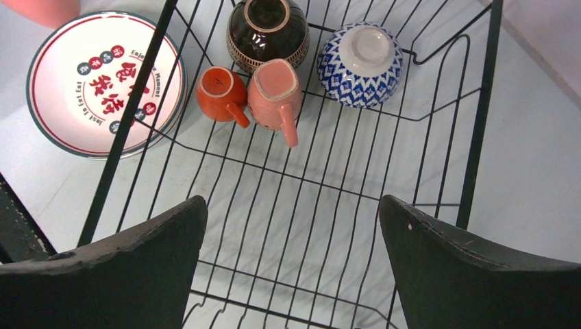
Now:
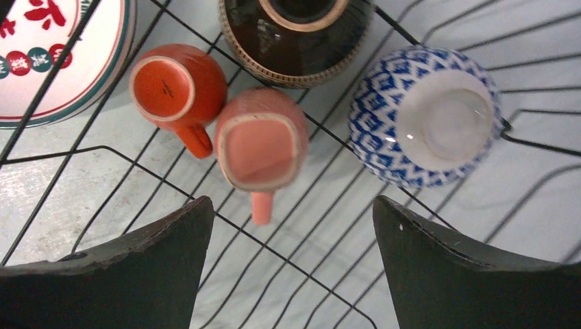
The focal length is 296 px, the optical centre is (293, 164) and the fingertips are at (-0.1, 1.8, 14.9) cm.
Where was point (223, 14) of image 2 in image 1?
[232, 44]
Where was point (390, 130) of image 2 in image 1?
[340, 65]
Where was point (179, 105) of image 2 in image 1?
[226, 87]
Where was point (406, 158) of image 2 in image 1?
[356, 76]
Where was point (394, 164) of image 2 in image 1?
[353, 83]
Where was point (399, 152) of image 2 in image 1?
[351, 74]
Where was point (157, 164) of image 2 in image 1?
[218, 148]
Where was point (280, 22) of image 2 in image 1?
[260, 30]
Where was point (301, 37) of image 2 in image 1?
[274, 36]
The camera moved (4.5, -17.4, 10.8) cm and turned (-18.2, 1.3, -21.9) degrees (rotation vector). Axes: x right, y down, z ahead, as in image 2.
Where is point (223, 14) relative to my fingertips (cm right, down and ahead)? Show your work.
Match in image 1: (232, 44)
Lens distortion: small
Without the rotation = (232, 44) rotated by (18.2, -1.3, 21.9) degrees = (292, -106)
Disparity in y = -106 - 14 = -120 px
Pixels from centre = -106 - 164 = -270 px
Depth = (focal length × move down - pixels from centre × move ahead) / disparity = (296 × (-17.4) - (-270) × 10.8) / (-120) = (-5150.4 - (-2916)) / (-120) = -2234.4 / (-120) = 18.6 cm
Right of the camera = (x - centre x) × depth / focal length = (223 - 293) × 18.6 / 296 = -4.4 cm
Down from the camera = (y - centre y) × depth / focal length = (14 - 164) × 18.6 / 296 = -9.4 cm
From the fingertips = (right, down, depth) - fingertips = (-4.4, -9.4, 18.6) - (-0.1, 1.8, 14.9) = (-4.3, -11.2, 3.7) cm
Between the fingers? no
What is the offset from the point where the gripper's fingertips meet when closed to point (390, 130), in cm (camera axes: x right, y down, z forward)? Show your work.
Match in image 1: (340, 65)
Lens distortion: small
Without the rotation = (340, 65) rotated by (18.2, -1.3, 21.9) degrees = (399, -23)
Disparity in y = -23 - 130 = -153 px
Pixels from centre = -23 - 164 = -187 px
Depth = (focal length × move down - pixels from centre × move ahead) / disparity = (296 × (-17.4) - (-187) × 10.8) / (-153) = (-5150.4 - (-2019.6)) / (-153) = -3130.8 / (-153) = 20.5 cm
Right of the camera = (x - centre x) × depth / focal length = (390 - 293) × 20.5 / 296 = 6.7 cm
Down from the camera = (y - centre y) × depth / focal length = (130 - 164) × 20.5 / 296 = -2.4 cm
From the fingertips = (right, down, depth) - fingertips = (6.7, -2.4, 20.5) - (-0.1, 1.8, 14.9) = (6.8, -4.2, 5.6) cm
Between the fingers? no
